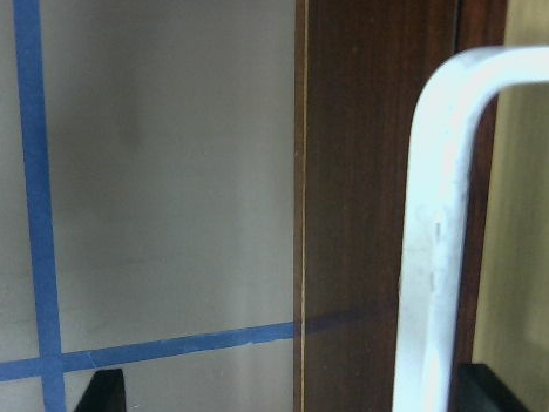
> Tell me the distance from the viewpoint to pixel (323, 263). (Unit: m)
around 0.262 m
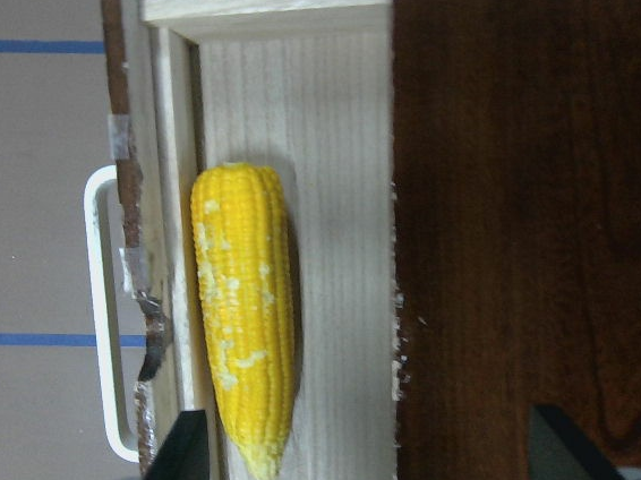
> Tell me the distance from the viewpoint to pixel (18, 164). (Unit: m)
around 0.430 m
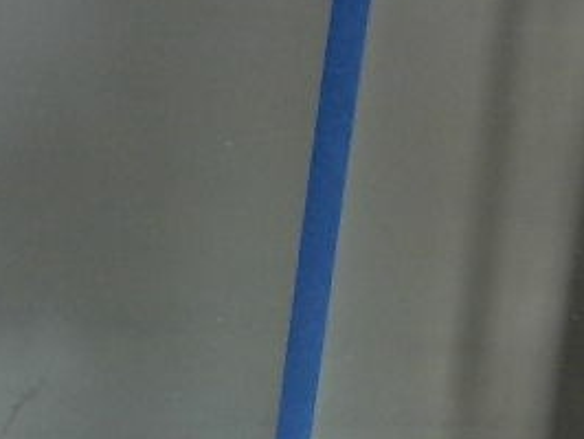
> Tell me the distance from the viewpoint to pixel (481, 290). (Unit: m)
around 0.279 m
